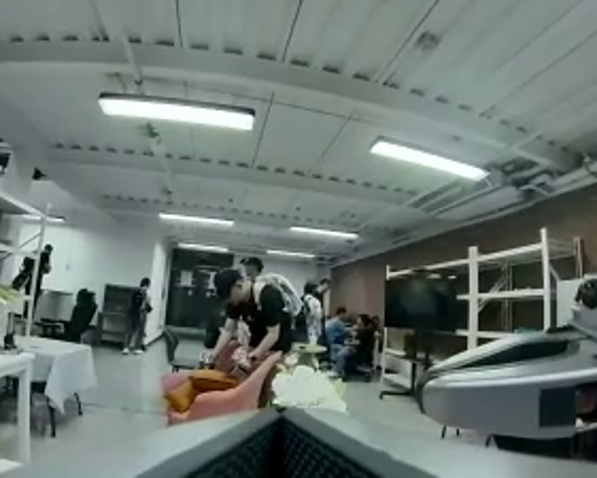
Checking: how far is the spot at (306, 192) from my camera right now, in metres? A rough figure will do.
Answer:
4.57 metres
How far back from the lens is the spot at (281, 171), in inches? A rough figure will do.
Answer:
169 inches
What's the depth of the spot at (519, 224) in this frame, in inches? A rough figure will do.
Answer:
149 inches
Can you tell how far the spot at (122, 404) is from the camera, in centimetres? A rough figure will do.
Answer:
291 centimetres
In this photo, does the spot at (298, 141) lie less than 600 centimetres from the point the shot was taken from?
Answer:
Yes
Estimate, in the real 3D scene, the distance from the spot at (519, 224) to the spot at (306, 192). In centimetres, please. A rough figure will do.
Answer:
292 centimetres
